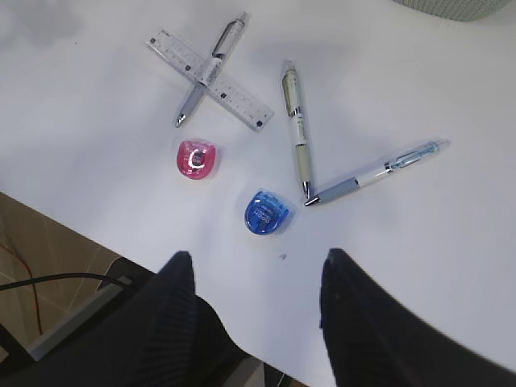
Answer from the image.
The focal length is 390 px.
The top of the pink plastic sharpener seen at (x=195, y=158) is 0.021 m above the table.
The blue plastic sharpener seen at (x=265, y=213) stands 0.020 m high.
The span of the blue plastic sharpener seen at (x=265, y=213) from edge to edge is 0.037 m.
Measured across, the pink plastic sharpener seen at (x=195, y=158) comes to 0.039 m.
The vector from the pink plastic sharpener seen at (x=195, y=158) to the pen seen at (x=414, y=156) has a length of 0.216 m.
